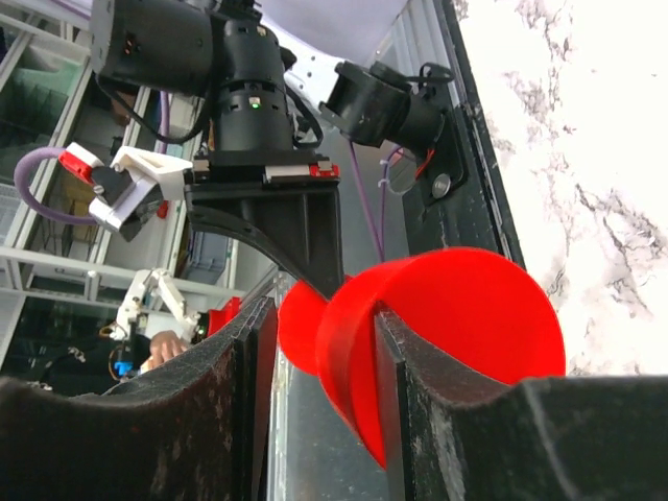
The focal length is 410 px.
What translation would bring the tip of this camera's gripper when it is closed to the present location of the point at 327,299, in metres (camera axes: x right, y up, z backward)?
(-0.001, -0.011, -0.129)

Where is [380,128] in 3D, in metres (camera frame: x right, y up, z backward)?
(0.049, 0.142, -0.465)

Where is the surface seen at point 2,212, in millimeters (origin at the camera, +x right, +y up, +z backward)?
(-1550, 190, -1871)

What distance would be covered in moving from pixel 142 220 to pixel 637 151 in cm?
36.3

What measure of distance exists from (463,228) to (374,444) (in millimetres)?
362

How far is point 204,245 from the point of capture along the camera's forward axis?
85.19 inches

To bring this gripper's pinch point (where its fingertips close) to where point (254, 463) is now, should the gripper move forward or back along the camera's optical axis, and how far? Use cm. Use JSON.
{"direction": "back", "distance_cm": 4.0}

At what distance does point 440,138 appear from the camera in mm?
506

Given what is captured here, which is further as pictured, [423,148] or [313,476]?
[313,476]

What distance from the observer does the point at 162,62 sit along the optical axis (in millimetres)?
251

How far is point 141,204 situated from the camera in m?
0.26

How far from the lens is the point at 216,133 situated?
28.2cm

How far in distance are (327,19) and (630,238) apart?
60.3 centimetres

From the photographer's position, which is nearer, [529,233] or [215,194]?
[215,194]

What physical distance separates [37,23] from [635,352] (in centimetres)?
293.5

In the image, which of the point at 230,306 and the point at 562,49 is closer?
the point at 562,49

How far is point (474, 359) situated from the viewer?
5.52 inches

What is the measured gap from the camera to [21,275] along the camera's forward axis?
1951 mm

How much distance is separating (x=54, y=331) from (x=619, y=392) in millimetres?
2853

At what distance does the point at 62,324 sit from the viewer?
92.18 inches

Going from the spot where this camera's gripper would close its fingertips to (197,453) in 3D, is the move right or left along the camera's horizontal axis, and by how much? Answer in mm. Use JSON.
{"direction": "left", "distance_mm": 18}

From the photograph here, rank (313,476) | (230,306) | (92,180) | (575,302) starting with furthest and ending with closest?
(230,306)
(313,476)
(575,302)
(92,180)

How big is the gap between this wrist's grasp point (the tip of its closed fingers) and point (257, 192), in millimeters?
137

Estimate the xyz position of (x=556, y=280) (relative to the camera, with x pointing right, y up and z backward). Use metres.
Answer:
(0.184, -0.022, -0.340)

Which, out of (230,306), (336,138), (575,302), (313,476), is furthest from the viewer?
(230,306)

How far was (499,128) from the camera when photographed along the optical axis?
43.6 centimetres

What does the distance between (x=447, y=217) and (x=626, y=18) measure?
0.777 feet
